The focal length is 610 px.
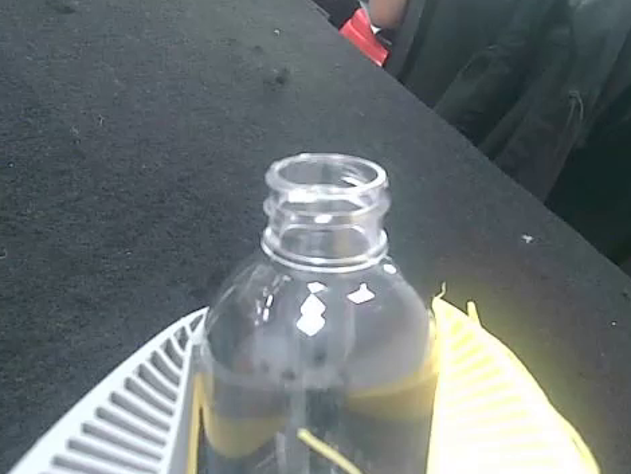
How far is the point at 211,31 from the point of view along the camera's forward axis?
0.421m

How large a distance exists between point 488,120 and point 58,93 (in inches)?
17.10

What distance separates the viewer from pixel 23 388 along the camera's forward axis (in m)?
0.205

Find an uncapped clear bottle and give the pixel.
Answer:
(325, 198)

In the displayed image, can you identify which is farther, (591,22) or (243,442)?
(591,22)

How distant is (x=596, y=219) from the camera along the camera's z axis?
0.627m

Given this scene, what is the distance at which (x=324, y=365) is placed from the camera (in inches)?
3.98

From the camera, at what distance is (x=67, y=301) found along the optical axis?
9.23 inches

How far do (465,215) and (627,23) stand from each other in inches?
10.35

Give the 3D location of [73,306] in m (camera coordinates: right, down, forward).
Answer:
(-0.093, 0.027, 0.234)

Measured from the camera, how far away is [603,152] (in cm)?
57.9

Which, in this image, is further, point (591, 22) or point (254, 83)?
point (591, 22)

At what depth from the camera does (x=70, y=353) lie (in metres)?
0.220

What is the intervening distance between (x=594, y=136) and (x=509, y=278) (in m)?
0.276

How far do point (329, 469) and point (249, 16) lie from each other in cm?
41.6

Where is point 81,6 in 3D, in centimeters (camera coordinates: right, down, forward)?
(-14.6, -14.4, 37.8)

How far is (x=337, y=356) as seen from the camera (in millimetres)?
102

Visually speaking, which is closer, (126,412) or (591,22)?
(126,412)
